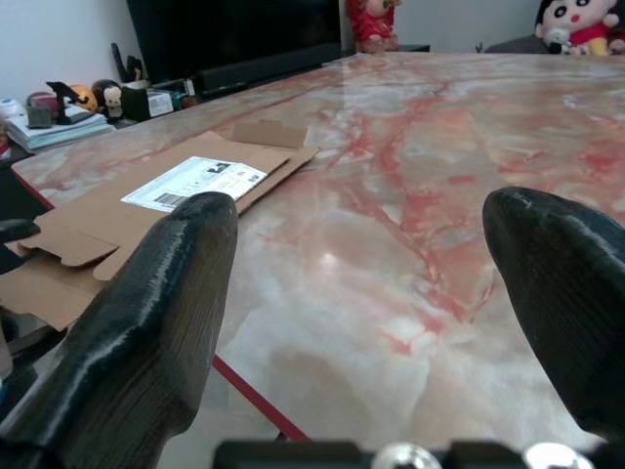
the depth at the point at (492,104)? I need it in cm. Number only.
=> 51.6
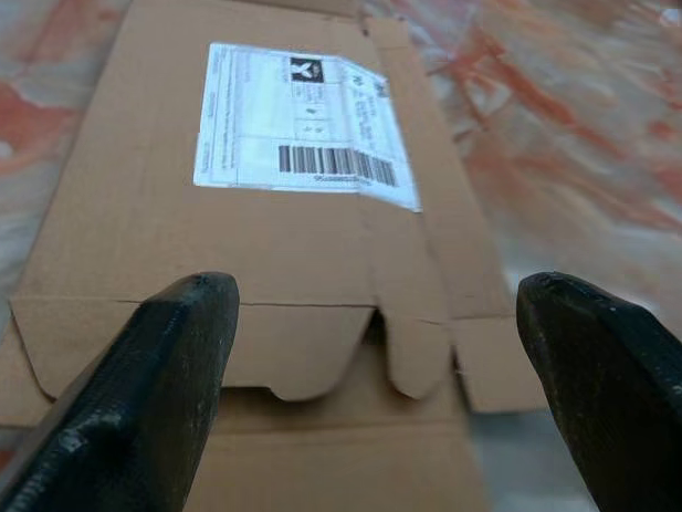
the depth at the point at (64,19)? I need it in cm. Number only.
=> 23.5
